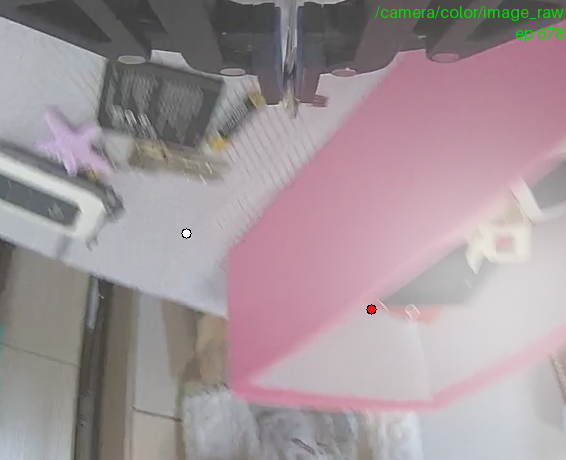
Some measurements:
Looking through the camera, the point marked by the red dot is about 41.3cm away.
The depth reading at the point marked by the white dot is 33.8cm.
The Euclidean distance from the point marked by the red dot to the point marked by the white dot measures 18.3cm.
